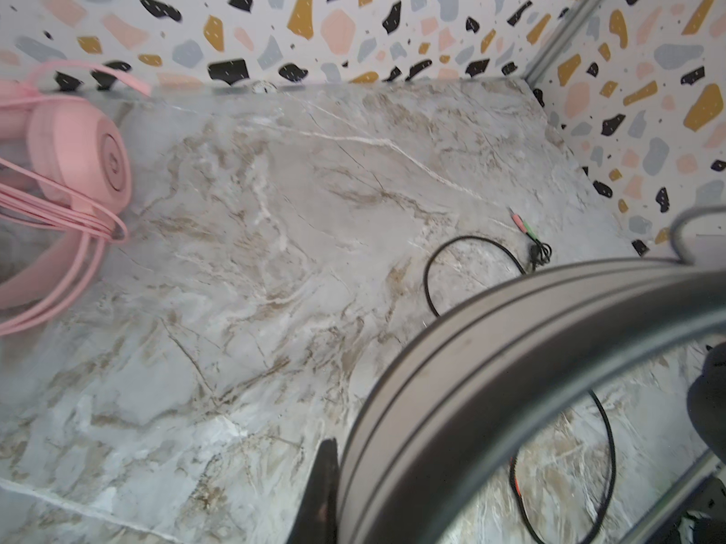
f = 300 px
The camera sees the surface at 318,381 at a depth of 13.2 in.
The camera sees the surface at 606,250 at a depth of 22.5 in.
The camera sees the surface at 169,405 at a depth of 11.2 in.
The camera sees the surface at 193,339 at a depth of 12.3 in.
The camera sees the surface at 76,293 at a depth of 11.2 in.
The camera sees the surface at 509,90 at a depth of 26.7 in.
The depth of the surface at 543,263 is 19.5 in.
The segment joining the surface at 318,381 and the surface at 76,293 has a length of 9.9 in.
